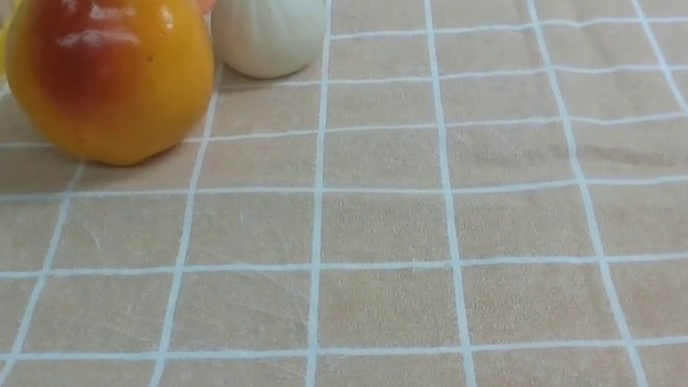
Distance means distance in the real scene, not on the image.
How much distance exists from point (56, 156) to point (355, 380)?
17.5 cm

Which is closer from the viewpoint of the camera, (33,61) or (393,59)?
(33,61)

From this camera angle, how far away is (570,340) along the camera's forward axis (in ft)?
0.934

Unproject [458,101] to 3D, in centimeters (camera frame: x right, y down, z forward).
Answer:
(4.8, -3.8, 39.0)

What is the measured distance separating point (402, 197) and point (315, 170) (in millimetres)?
38

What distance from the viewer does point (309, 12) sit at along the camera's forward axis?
399 millimetres

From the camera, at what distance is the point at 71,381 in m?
0.282

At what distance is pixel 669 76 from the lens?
39.3 centimetres

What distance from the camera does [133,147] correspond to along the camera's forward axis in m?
0.354

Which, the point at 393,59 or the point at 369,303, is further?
the point at 393,59

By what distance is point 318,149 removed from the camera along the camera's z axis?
1.213 ft

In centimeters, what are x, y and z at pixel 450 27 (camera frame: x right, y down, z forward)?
(4.9, -7.7, 43.7)

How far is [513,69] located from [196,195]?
15.0 centimetres

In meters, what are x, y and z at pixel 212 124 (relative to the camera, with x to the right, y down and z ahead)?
(-0.056, -0.029, 0.389)

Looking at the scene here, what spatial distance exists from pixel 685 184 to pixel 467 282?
0.092m

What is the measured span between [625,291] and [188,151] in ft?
0.585

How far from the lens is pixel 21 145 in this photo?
0.386 metres

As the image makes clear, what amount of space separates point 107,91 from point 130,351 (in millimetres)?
97

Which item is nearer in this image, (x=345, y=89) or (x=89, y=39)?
(x=89, y=39)

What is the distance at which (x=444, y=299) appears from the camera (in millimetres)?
301

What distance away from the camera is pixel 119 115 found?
0.337 meters
